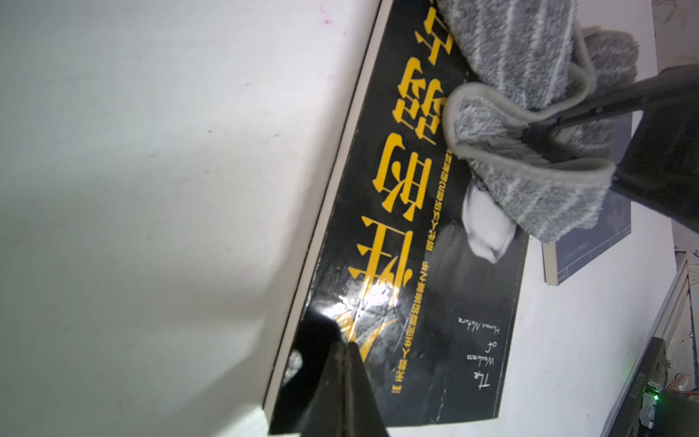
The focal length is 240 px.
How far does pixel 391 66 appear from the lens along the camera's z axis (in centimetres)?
11.2

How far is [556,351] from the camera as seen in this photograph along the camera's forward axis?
0.689ft

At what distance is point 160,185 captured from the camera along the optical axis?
0.261 ft

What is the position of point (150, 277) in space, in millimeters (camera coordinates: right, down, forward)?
(-64, 19, 79)

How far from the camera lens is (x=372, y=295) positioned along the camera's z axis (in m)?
0.109

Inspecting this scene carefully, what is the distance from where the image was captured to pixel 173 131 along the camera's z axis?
80 millimetres

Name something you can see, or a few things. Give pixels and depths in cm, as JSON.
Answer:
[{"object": "grey striped cloth", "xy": [529, 159], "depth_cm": 12.9}]

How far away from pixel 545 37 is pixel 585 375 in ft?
0.970

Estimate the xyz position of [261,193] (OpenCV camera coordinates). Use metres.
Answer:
(-0.033, -0.008, 0.094)

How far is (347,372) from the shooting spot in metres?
0.076

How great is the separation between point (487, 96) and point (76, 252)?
0.176 metres

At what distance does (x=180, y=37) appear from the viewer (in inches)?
3.17

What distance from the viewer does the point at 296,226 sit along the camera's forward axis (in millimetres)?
101

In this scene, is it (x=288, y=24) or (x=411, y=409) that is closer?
(x=288, y=24)

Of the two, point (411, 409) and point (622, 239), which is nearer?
point (411, 409)

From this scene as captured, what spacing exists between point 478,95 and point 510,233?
3.40 inches

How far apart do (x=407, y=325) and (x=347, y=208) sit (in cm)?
6.2
